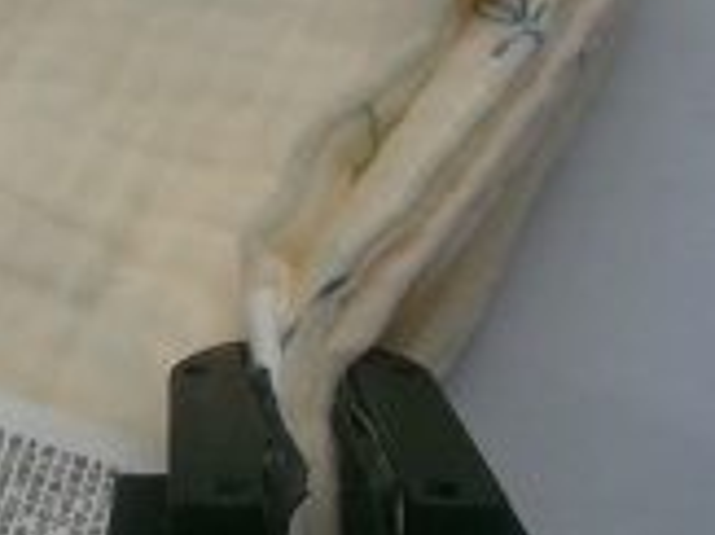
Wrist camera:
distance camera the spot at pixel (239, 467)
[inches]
About 3 inches.
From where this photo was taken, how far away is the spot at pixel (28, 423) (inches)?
Somewhere near 4 inches.
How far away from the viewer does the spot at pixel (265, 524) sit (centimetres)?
About 7 centimetres from the camera.
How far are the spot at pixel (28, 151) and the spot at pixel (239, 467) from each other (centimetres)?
Estimated: 10 centimetres.
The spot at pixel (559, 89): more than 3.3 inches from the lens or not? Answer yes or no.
Yes
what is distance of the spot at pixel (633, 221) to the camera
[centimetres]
That's 13 centimetres.
